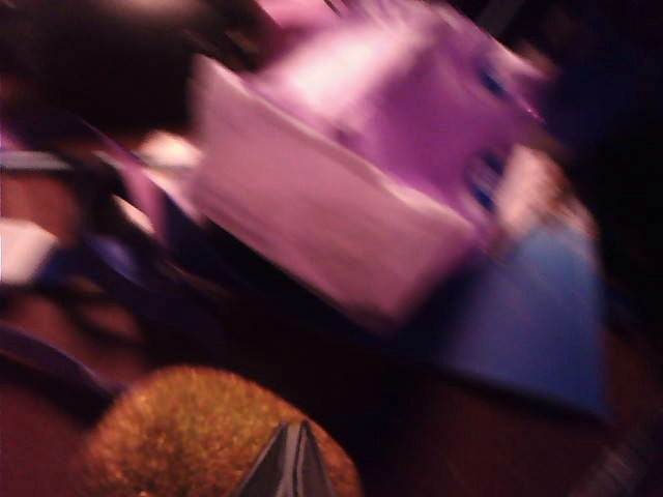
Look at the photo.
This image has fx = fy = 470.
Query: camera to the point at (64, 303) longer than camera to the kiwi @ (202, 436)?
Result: yes
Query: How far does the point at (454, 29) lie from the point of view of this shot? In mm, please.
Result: 186 mm
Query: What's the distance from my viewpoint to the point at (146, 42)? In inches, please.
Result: 8.7 in
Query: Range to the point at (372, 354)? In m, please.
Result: 0.184 m
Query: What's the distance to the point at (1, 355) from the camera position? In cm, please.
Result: 15.2 cm
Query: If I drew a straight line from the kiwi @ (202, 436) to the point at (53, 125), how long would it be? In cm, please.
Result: 17.2 cm
